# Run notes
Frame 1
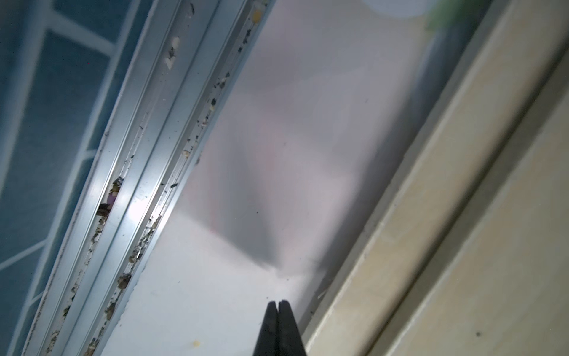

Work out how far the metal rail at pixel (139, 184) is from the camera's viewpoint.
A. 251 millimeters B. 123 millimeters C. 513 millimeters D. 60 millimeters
B.

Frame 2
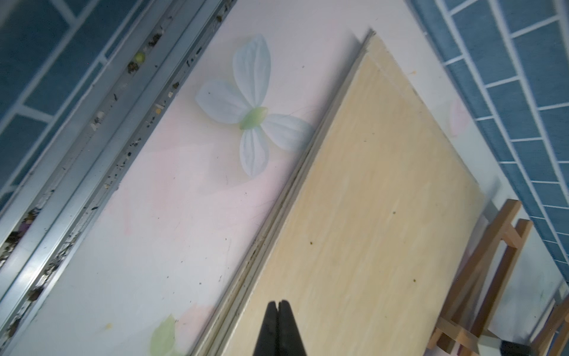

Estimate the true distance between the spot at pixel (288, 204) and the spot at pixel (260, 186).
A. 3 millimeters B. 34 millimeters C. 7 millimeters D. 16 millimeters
B.

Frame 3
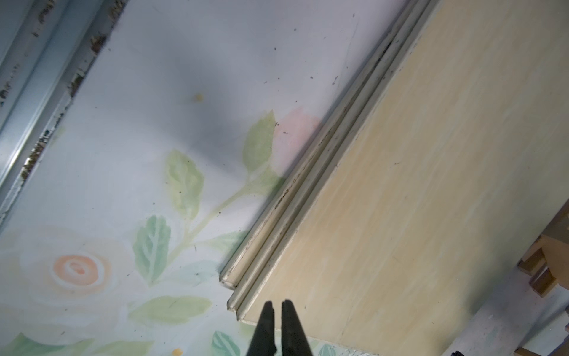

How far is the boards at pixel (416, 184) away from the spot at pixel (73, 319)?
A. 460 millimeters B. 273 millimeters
B.

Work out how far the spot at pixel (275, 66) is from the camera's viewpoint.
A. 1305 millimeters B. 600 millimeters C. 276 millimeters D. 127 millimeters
D.

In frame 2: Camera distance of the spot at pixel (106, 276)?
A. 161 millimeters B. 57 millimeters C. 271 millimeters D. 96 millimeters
A.

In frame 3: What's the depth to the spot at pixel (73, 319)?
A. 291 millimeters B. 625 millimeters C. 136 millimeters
C.

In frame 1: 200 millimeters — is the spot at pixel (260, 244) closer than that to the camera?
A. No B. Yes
B.

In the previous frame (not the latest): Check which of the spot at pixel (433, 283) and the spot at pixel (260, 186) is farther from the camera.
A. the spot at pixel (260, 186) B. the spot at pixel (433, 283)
B.

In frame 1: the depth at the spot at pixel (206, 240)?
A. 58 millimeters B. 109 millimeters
B.

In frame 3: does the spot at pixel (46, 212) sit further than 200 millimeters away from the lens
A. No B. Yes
A.

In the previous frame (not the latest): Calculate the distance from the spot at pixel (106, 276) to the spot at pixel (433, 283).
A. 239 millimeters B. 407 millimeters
B.

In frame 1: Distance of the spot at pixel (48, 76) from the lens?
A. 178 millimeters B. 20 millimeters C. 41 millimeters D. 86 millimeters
D.

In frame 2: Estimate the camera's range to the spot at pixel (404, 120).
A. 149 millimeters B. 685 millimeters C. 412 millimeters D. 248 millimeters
D.

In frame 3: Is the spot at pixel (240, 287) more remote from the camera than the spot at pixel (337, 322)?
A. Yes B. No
B.

